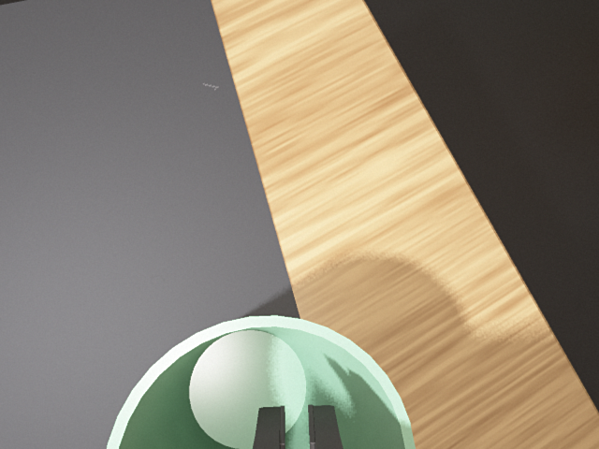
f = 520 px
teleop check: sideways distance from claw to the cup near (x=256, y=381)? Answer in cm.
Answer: 1.7 centimetres to the left
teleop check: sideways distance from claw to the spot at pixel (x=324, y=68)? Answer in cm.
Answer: 1.7 centimetres to the right
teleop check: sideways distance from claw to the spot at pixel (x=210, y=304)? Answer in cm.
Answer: 3.9 centimetres to the left
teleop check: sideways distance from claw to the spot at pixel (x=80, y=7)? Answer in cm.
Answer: 10.1 centimetres to the left
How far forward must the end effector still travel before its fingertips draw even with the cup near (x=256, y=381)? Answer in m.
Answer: ~0.088 metres
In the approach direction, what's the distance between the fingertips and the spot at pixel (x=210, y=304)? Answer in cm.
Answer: ~10.4 centimetres
